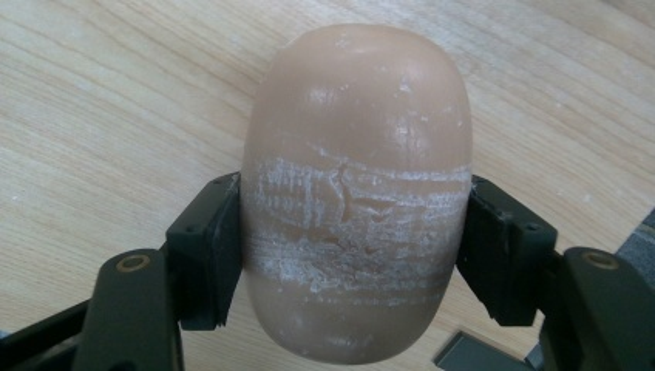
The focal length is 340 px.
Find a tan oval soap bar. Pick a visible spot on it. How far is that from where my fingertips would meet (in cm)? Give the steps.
Where the fingertips would meet: pixel (353, 204), depth ~ 11.2 cm
Tan oval soap bar: pixel (356, 170), depth ~ 7.0 cm
Ahead = object depth - fingertip depth = 7.0 - 11.2 = -4.2 cm
Right of the fingertips ~ -0.3 cm
Down from the fingertips ~ -1.0 cm
Straight-line distance = sqrt(ahead**2 + right**2 + down**2) = sqrt((-4.2)**2 + (-0.3)**2 + (-1.0)**2) = 4.3 cm
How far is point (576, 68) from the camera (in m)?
0.12
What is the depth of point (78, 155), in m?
0.12
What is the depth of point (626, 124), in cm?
12.2
